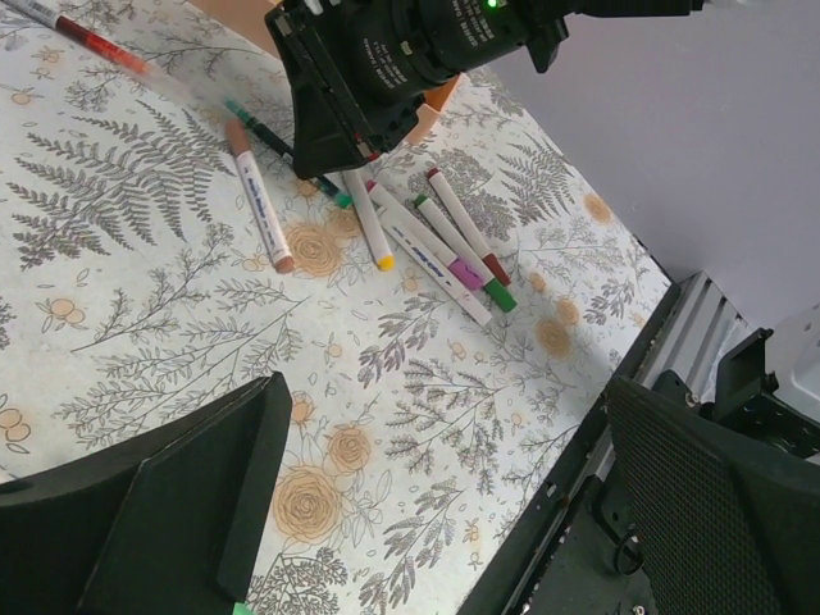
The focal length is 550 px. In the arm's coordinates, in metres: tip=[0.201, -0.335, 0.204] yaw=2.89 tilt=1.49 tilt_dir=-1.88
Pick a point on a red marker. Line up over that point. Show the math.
Red marker: at (436, 178)
Going straight down, the gripper lands at: (246, 525)
Error right in the image ≈ 0.098 m
Error up in the image ≈ 0.302 m
Image right, in the arm's axes = (cos(yaw), sin(yaw)) = (cos(2.89), sin(2.89)) = (-0.969, 0.249)
Image up, in the arm's axes = (-sin(yaw), cos(yaw)) = (-0.249, -0.969)
Move = error right × image right + error up × image up = 0.098 × (-0.969, 0.249) + 0.302 × (-0.249, -0.969) = (-0.170, -0.268) m
Goal = tip + move = (0.201, -0.335) + (-0.170, -0.268) = (0.031, -0.603) m
Length of the move = √((-0.170)² + (-0.268)²) = 0.317 m
Lined up before moving (within 0.02 m)? 0.317 ≥ 0.02, so no
